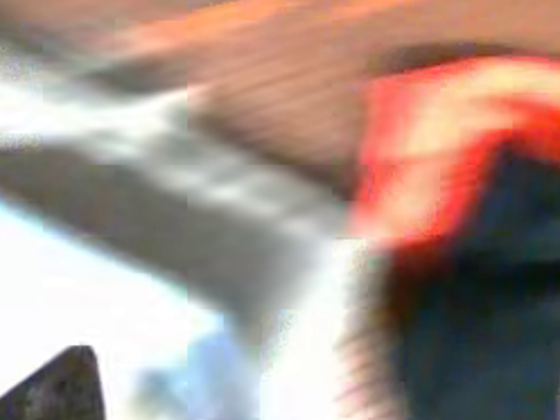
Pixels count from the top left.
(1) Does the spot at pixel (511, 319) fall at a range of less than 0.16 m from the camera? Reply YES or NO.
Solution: NO.
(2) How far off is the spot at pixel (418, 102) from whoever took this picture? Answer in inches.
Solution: 7.8 in, roughly.
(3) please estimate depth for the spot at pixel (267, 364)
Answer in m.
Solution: About 0.213 m.
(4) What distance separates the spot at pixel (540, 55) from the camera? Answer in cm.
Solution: 19.9 cm from the camera.
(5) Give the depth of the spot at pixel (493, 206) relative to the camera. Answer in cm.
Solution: Roughly 21.0 cm from the viewpoint.
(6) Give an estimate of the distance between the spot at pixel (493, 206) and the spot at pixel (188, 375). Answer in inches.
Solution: ~3.9 in
